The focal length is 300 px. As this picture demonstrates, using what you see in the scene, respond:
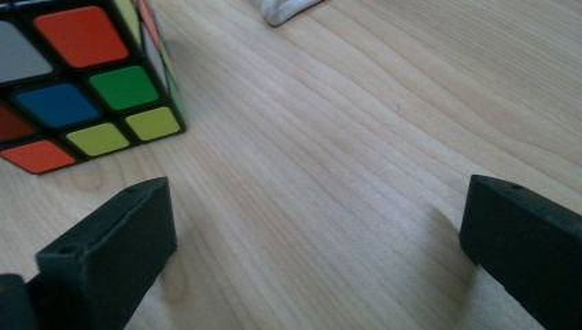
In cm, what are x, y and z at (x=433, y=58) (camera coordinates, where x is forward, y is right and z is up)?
(13.4, 6.4, 4.8)

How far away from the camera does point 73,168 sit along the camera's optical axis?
4.27 inches

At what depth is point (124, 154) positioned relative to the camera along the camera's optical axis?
0.111m

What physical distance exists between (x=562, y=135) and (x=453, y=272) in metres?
0.074

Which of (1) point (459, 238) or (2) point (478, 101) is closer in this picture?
(1) point (459, 238)

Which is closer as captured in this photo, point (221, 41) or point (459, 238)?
point (459, 238)

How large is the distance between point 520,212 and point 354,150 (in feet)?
0.184

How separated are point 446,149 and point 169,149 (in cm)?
10.4

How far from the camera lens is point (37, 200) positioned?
0.103 m

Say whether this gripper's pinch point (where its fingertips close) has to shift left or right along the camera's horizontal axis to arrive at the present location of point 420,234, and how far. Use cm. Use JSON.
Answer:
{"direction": "right", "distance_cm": 3.4}

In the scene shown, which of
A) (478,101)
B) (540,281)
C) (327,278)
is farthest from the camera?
(478,101)

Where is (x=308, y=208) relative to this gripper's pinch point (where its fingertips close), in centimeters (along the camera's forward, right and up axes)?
(-1.1, -0.3, -0.8)

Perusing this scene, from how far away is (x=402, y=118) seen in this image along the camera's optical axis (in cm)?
11.8

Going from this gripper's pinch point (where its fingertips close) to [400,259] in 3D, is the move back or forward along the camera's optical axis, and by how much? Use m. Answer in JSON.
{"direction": "back", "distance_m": 0.019}

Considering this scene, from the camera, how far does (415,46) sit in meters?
0.138

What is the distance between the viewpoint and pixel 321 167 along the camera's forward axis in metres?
0.109

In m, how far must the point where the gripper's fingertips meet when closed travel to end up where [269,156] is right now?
0.019

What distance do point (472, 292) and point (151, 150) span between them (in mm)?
118

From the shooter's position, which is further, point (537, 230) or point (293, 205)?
point (293, 205)

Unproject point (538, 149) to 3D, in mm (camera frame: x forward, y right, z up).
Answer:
(112, 94, 6)

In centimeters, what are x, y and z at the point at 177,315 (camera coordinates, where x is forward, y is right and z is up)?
(8.6, -3.3, -4.4)

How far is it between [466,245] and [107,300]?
0.316 ft

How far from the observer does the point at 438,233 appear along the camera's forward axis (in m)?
0.097

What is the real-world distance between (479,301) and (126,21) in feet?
0.408

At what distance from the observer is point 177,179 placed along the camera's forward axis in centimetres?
10.6

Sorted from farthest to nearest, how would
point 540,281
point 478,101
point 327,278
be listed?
point 478,101, point 327,278, point 540,281

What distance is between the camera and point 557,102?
0.401ft
